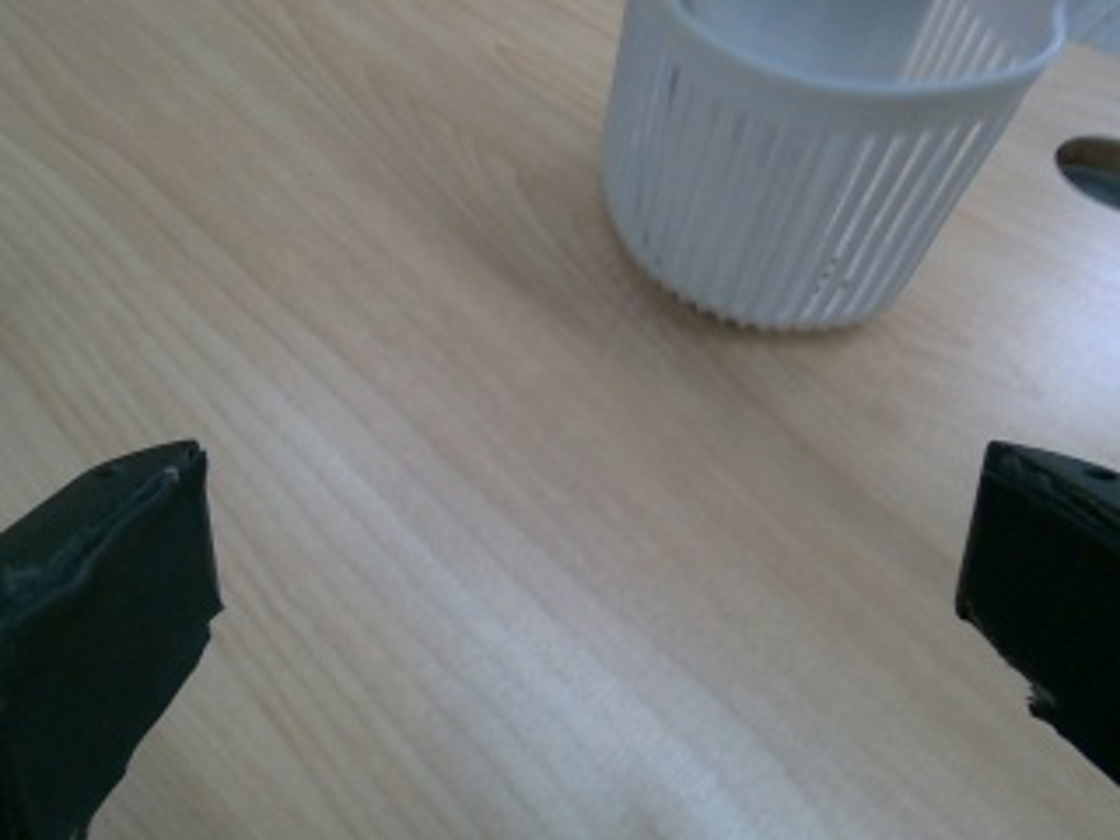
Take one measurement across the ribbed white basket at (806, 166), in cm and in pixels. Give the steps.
True size ≈ 10.4 cm
Edges: (603, 166), (978, 166)
Apparent size = 978 - 603 = 375 px
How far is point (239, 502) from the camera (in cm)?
20.6
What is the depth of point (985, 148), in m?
0.185
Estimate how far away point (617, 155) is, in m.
0.238
